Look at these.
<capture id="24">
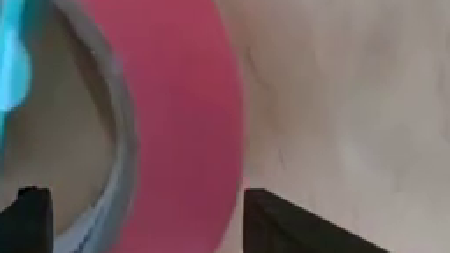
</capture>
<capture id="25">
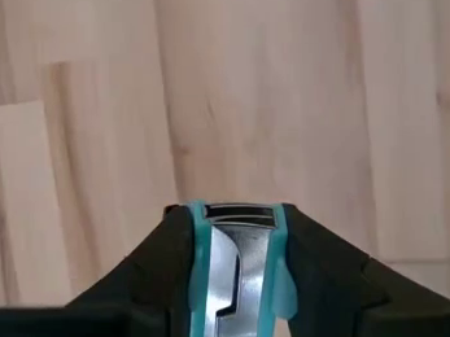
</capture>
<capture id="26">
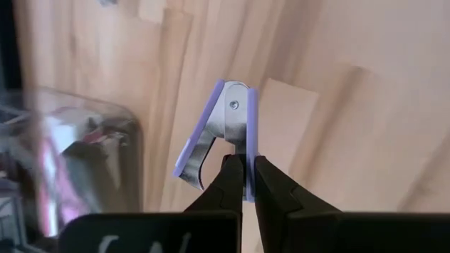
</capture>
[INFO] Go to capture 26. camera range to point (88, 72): 22.7cm
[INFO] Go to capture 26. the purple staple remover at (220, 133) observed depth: 11.7cm
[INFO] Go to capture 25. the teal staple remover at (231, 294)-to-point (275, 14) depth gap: 19.6cm
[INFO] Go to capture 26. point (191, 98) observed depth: 20.6cm
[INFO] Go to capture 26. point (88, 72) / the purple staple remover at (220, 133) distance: 18.1cm
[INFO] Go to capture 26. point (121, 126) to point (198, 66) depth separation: 2.9cm
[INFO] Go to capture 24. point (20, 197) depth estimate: 9.7cm
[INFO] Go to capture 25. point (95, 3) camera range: 29.5cm
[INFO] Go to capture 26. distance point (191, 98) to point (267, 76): 6.9cm
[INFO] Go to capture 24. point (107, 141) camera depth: 12.5cm
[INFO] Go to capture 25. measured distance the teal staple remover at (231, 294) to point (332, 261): 2.7cm
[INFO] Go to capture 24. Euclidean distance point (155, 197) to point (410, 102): 6.2cm
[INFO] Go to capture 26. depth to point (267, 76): 18.3cm
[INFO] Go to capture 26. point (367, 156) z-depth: 18.1cm
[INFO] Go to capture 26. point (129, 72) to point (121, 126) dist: 5.3cm
